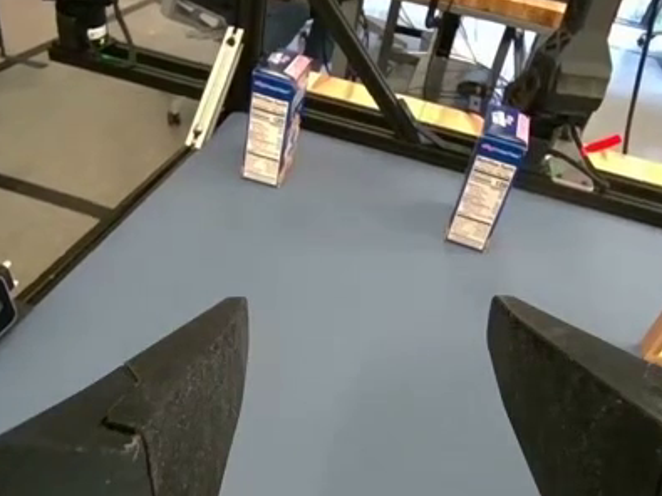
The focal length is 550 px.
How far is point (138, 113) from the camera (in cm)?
212.6
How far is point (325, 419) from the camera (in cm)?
36.3
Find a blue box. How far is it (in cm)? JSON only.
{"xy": [498, 155], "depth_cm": 47.4}
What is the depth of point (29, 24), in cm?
256.6
